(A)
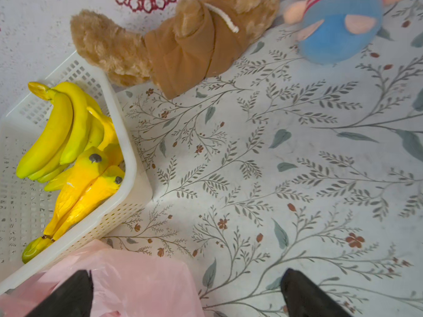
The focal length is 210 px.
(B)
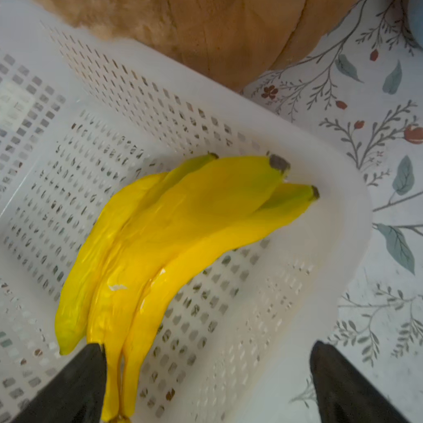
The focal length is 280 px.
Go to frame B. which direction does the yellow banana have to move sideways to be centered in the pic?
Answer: right
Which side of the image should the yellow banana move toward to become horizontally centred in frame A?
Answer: right
